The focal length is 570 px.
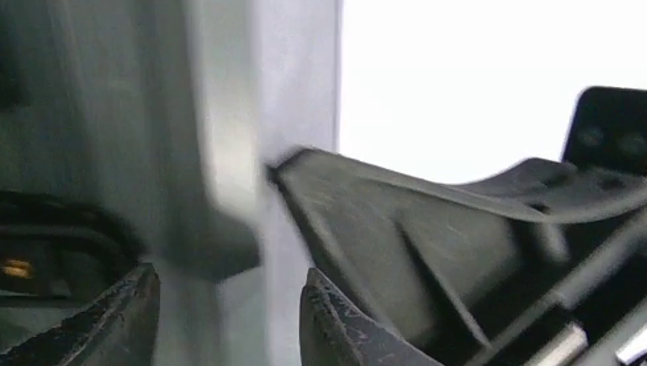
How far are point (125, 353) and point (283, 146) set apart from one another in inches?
3.31

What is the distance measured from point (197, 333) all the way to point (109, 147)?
0.195 feet

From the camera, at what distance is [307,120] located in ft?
0.735

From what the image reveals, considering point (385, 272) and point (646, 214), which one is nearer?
point (385, 272)

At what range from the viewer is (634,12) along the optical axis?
472 mm

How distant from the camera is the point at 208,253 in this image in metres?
0.144

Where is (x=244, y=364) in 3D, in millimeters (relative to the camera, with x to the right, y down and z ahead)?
(-24, 54, 167)

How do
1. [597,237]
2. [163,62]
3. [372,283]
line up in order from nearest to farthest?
1. [163,62]
2. [372,283]
3. [597,237]

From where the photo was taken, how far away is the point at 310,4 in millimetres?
210

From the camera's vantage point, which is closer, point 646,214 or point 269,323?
point 269,323

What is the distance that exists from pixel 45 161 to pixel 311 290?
74 millimetres

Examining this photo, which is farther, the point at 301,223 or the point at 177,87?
the point at 301,223

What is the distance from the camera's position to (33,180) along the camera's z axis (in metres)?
0.141

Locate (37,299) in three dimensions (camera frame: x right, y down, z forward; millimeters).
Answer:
(-78, 32, 146)

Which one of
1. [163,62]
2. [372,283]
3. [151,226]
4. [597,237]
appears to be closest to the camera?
[163,62]

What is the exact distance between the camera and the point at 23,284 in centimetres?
14.5

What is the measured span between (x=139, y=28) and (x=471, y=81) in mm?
418

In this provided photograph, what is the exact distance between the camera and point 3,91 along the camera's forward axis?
0.122 meters

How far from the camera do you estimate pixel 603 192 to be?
0.198m

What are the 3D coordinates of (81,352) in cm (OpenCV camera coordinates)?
(-3.7, 2.6, 8.2)

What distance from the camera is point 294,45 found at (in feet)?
0.595

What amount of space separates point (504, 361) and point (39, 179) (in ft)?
0.460

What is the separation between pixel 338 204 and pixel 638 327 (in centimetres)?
10.3
